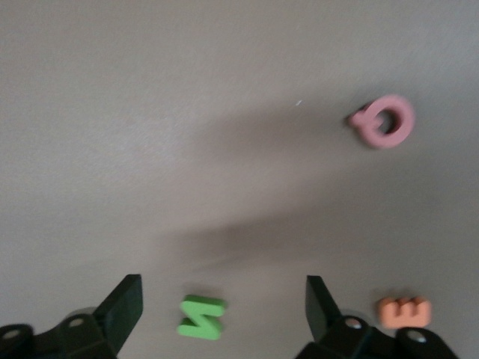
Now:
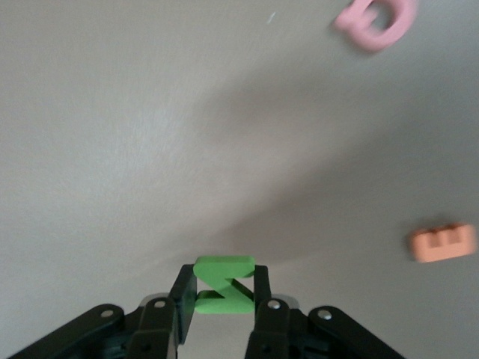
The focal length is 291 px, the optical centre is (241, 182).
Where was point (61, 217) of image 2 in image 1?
[80, 230]
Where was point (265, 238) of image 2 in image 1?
[257, 281]
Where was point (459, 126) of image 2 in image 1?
[433, 219]
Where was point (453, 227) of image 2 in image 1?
[415, 301]
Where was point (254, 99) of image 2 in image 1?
[272, 165]
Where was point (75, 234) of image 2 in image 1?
[90, 247]
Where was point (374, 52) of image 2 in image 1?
[377, 149]
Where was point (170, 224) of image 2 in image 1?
[177, 255]
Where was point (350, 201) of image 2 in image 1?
[335, 264]
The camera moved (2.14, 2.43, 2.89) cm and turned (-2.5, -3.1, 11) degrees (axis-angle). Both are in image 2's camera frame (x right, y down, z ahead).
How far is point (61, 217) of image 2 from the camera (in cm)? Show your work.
In image 1: (80, 230)
Lens distortion: small
Corrected for the turn = (80, 230) rotated by (2.5, 3.1, -11) degrees = (111, 243)
Parallax in x = 111 − 61 = 50 px
Pixels from centre = 111 − 241 = -130 px
Depth = (focal length × move right − pixels from centre × move ahead) ÷ parallax = (291 × 2.14 − (-130) × 2.89) ÷ 50 = (622.74 − (-375.7)) ÷ 50 = 998.44 ÷ 50 = 20.0 cm
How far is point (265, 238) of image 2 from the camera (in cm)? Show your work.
In image 1: (257, 281)
Lens distortion: small
Corrected for the turn = (257, 281) rotated by (2.5, 3.1, -11) degrees = (290, 261)
Parallax in x = 290 − 265 = 25 px
Pixels from centre = 290 − 241 = 49 px
Depth = (focal length × move right − pixels from centre × move ahead) ÷ parallax = (291 × 2.14 − 49 × 2.89) ÷ 25 = (622.74 − 141.61) ÷ 25 = 481.13 ÷ 25 = 19.2 cm
